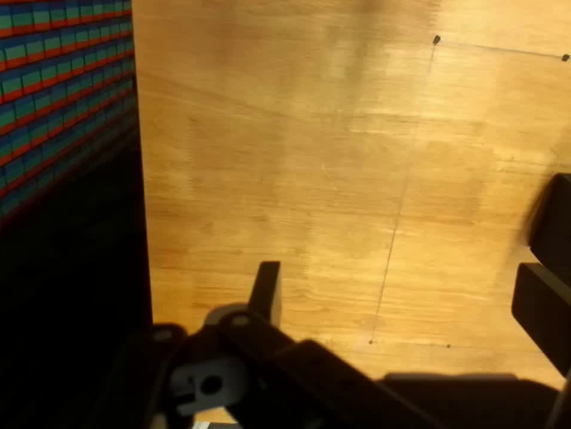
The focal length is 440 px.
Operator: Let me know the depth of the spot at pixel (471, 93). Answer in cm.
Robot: 33.7 cm, roughly.
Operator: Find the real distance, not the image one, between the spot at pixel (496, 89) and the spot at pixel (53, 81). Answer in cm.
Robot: They're about 67.2 cm apart.
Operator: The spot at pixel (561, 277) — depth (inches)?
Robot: The depth is 14.0 in.
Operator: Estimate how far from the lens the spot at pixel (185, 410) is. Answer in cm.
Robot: It's about 11.2 cm away.
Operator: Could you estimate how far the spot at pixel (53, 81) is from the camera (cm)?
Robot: Roughly 72.6 cm.
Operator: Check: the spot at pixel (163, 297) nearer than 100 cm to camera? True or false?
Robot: True.
